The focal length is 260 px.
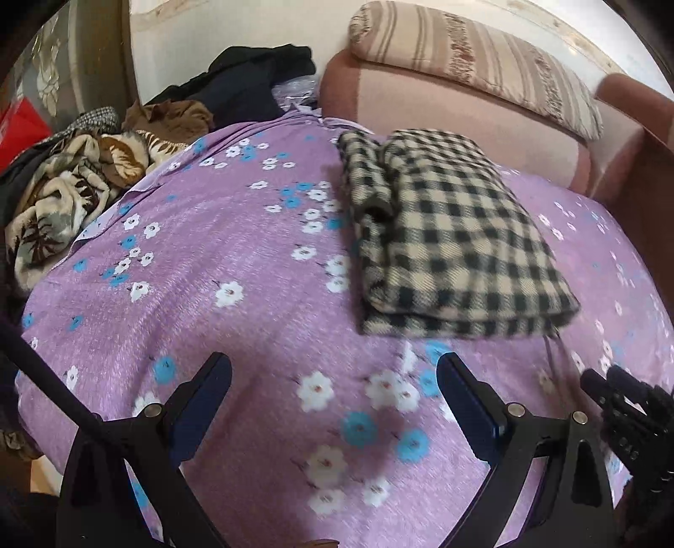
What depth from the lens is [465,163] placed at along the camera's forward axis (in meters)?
0.26

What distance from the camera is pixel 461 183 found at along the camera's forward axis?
0.22 metres

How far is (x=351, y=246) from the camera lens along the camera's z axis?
0.848 ft

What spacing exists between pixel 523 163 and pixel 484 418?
70.7 centimetres

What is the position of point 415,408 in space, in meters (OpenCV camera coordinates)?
(0.055, 0.086, 0.156)

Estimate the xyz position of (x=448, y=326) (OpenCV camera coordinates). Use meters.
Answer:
(0.085, 0.033, 0.180)

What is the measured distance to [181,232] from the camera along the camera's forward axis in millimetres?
258

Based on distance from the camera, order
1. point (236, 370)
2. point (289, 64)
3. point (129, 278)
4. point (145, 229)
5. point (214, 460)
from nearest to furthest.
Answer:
point (214, 460), point (236, 370), point (129, 278), point (145, 229), point (289, 64)

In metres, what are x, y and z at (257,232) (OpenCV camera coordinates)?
(-0.080, -0.051, 0.262)

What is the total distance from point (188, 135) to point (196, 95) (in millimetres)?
121

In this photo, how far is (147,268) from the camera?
0.22 meters

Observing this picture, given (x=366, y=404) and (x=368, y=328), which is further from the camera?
(x=368, y=328)

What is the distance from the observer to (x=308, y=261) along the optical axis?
0.792ft

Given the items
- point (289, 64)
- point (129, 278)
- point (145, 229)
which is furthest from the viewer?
point (289, 64)

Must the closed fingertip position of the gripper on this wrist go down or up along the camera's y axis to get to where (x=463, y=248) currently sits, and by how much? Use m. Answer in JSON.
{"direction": "up", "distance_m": 0.060}

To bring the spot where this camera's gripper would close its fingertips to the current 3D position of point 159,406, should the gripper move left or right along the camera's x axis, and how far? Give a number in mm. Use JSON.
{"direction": "left", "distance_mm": 58}

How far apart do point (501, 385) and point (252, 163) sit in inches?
16.97

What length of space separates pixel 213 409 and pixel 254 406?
0.231ft

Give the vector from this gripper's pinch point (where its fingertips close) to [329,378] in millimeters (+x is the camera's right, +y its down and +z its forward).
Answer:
(-3, 31, 39)

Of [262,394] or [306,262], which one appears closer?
[262,394]

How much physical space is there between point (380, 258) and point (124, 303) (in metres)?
0.24

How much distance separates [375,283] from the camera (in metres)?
0.17

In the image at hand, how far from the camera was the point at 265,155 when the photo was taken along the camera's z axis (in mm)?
393

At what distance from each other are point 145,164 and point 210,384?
0.46m

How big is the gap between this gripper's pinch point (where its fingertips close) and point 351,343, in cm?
6.0

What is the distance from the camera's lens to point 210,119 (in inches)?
17.04

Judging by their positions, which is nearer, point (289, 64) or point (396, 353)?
point (396, 353)
